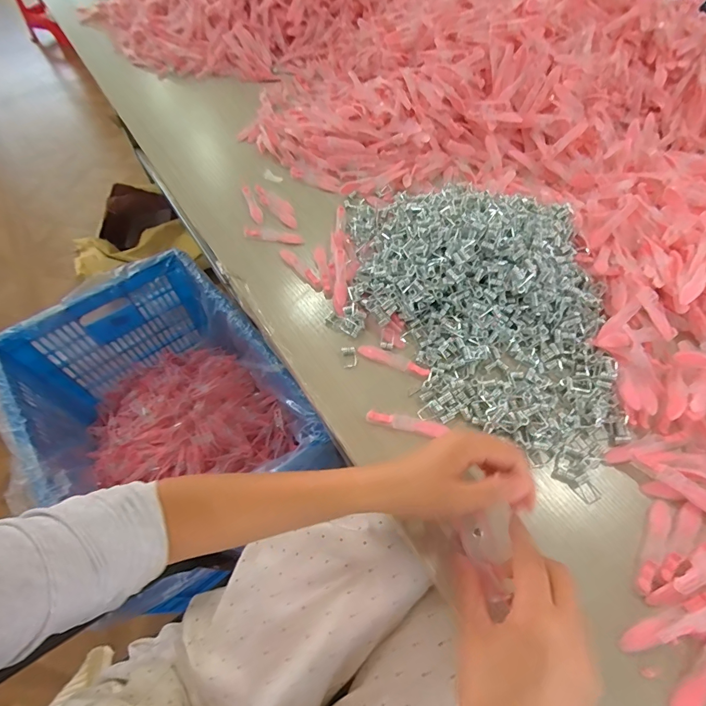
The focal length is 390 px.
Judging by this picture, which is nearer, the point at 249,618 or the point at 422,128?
the point at 249,618

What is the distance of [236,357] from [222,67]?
68.1 cm

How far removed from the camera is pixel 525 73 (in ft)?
1.922

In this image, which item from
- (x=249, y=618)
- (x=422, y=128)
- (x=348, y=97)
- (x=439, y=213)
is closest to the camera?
(x=249, y=618)

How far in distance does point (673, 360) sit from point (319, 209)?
0.447 m

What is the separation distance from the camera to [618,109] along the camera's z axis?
0.607 meters

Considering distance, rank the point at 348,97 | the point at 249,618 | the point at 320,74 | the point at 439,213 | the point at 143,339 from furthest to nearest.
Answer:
the point at 143,339
the point at 320,74
the point at 348,97
the point at 439,213
the point at 249,618

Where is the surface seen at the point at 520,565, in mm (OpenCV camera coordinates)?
(102, 129, 238)

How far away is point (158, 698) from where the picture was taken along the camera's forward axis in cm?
36.8

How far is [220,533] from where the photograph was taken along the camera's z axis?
0.313 metres

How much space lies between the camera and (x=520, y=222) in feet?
1.468

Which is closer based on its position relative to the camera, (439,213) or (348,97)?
(439,213)

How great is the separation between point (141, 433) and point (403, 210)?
0.765 m

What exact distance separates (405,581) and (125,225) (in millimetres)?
1597

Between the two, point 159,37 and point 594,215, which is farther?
point 159,37

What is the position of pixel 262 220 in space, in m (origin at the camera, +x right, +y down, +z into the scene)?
(-0.126, -0.184, 0.550)

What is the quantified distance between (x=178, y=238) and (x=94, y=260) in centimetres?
30.9

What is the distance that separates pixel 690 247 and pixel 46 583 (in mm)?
623

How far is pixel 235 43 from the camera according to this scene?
32.09 inches

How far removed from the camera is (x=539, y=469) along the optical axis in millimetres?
342

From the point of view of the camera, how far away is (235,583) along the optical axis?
1.365 feet

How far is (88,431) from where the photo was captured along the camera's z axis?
1.046m

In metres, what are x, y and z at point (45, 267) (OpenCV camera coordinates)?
(-1.286, -0.356, 1.642)
